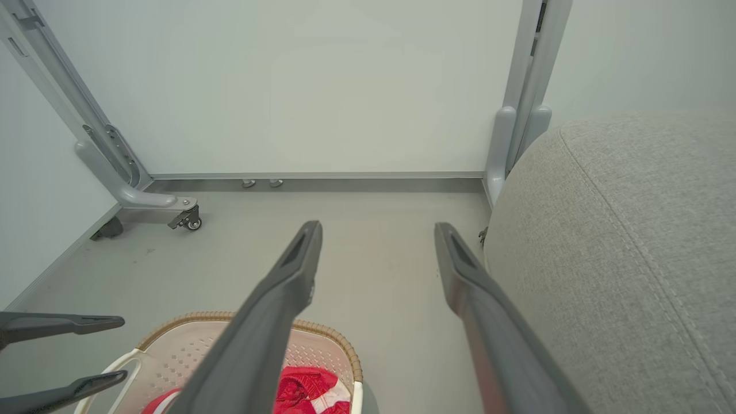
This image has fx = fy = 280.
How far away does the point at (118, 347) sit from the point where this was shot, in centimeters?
Its depth is about 48.8cm.

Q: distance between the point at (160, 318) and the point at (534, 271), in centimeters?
Best guess: 63.3cm.

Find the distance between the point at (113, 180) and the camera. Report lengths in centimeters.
I'd say 64.6cm.

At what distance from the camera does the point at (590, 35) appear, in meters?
Maybe 0.452m.

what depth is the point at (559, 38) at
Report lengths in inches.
Around 18.2in.

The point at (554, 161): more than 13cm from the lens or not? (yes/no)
Yes

